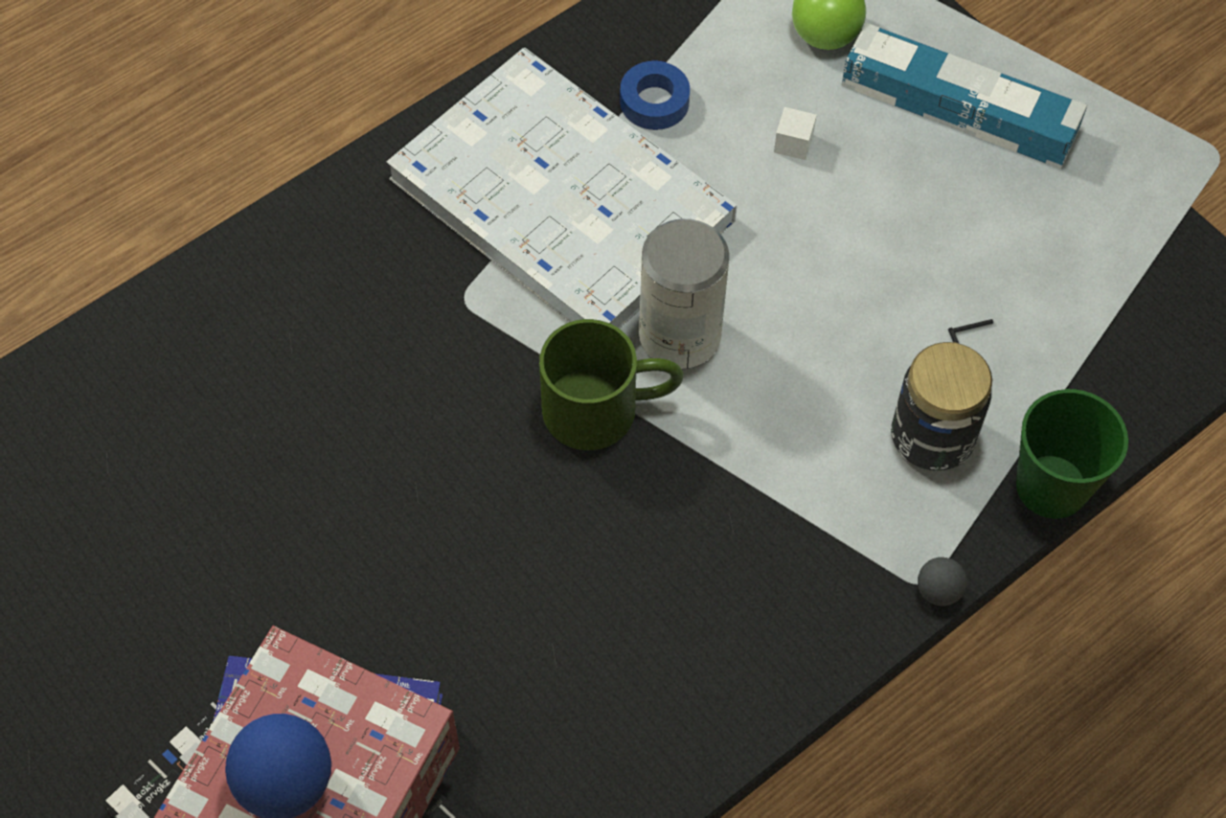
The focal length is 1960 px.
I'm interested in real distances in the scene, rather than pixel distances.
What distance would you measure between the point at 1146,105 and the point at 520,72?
138.7cm

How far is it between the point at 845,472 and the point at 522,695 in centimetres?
30.6

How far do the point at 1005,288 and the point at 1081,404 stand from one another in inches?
6.54

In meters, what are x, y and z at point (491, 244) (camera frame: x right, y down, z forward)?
(-0.098, -0.133, 1.589)

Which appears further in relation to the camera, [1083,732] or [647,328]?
[1083,732]

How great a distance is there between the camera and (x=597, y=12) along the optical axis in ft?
5.710

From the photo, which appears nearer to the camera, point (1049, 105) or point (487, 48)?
point (1049, 105)

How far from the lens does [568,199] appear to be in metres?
1.611

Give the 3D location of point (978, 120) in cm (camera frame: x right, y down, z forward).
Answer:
(30.8, -24.4, 165.4)

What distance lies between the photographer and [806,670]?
1.440 meters

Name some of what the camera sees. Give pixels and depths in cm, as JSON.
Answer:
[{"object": "box", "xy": [964, 95], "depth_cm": 165.1}, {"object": "ball", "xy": [942, 580], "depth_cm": 143.6}]

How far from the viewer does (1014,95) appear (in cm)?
165.1

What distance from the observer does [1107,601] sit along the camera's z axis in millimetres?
2405

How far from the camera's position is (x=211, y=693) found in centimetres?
143.0

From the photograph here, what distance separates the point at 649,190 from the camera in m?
1.616

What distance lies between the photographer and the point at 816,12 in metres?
1.674

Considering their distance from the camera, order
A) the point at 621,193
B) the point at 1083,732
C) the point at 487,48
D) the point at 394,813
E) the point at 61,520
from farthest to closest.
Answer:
1. the point at 487,48
2. the point at 1083,732
3. the point at 621,193
4. the point at 61,520
5. the point at 394,813

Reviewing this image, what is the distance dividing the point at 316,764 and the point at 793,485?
1.519ft
